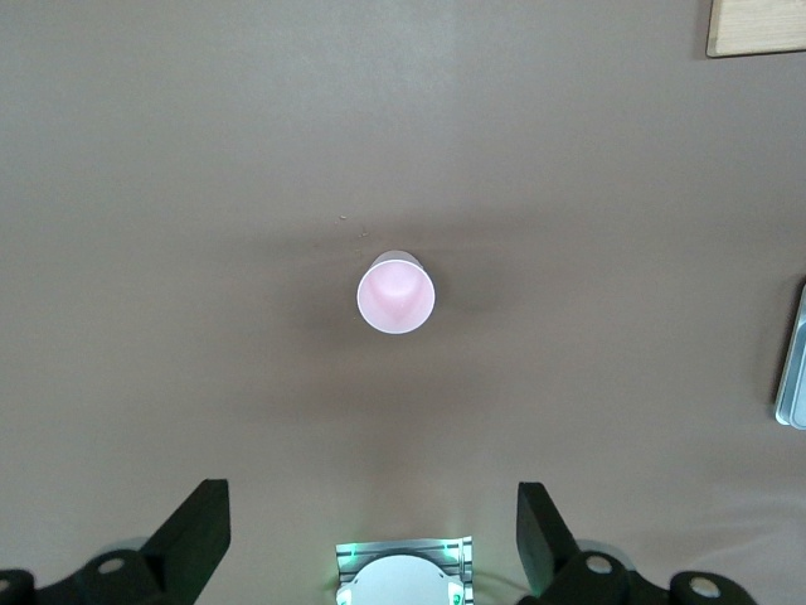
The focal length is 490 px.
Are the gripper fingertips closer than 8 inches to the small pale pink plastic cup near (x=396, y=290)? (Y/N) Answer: N.
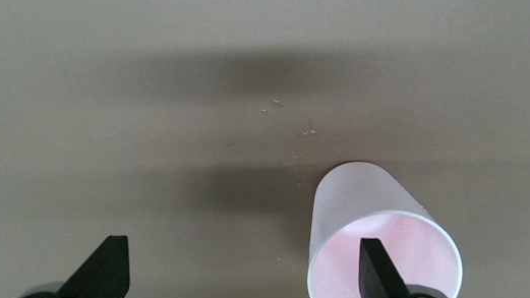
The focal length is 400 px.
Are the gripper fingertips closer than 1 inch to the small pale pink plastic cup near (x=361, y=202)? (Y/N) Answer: N.
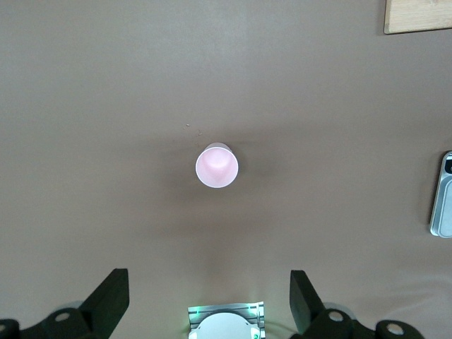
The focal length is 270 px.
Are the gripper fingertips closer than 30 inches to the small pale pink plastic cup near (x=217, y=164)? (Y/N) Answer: Y.
